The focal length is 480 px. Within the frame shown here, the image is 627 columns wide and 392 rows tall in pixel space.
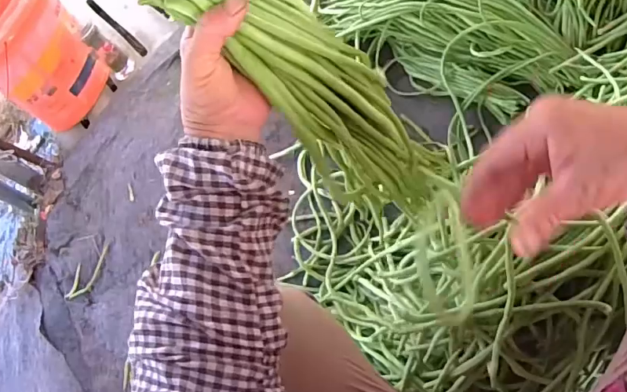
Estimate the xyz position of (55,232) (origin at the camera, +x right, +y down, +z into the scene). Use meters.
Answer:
(-0.638, 0.103, 1.056)

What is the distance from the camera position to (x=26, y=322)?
41.09 inches

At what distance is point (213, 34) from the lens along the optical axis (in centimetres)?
28.6

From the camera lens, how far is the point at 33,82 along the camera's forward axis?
1022 mm

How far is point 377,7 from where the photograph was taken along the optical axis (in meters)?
0.756

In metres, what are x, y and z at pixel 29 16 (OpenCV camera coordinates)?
(-0.682, -0.369, 0.915)

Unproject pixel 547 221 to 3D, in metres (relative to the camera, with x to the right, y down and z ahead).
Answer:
(0.116, 0.015, 0.222)

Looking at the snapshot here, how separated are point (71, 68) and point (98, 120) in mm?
150

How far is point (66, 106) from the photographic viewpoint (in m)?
1.118

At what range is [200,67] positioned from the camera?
11.53 inches

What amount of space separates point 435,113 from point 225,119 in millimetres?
542

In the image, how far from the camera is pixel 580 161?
21.6 centimetres

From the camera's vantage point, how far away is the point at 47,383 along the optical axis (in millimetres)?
899

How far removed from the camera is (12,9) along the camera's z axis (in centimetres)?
88.1
